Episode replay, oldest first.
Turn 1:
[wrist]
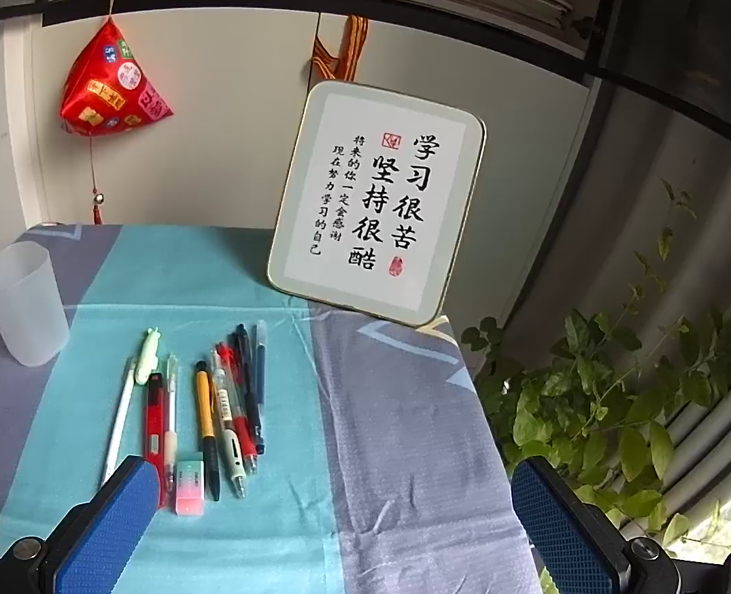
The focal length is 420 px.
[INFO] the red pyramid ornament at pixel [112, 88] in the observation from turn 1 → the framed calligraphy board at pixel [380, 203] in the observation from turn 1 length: 44.2 cm.
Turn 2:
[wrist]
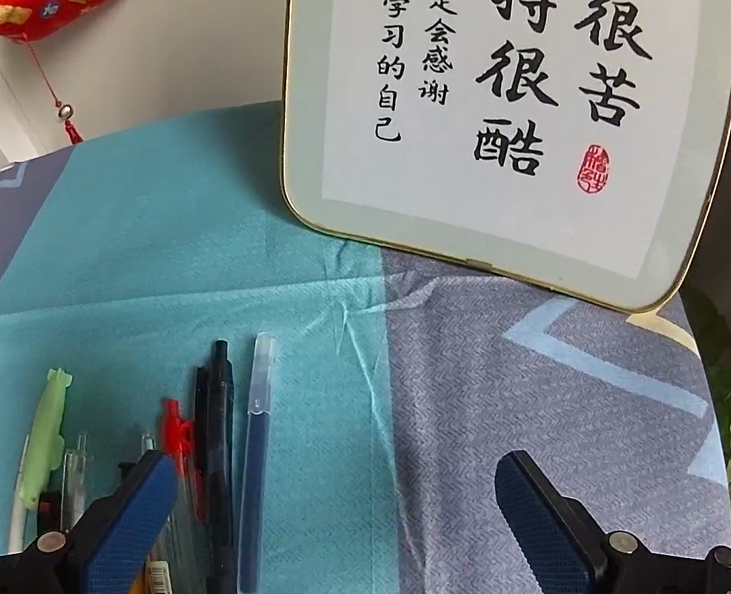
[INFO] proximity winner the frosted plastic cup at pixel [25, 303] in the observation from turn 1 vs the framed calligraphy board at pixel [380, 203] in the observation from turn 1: The frosted plastic cup.
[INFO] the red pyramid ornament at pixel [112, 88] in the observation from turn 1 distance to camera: 48.3 cm.
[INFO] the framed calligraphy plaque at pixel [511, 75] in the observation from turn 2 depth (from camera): 14.2 cm.
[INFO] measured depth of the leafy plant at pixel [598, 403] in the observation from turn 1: 49.7 cm.
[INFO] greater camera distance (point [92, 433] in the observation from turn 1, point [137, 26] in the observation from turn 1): Point [137, 26] in the observation from turn 1.
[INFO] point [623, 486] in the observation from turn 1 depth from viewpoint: 52.3 cm.
